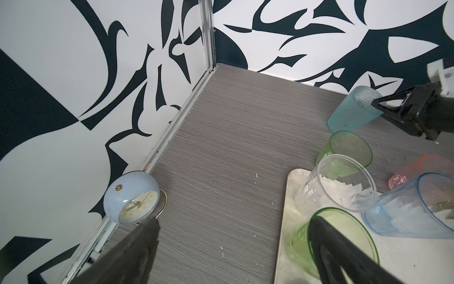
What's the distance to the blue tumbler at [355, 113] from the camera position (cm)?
Roughly 38.0cm from the viewpoint.
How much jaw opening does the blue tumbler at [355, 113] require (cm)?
7.5cm or so.
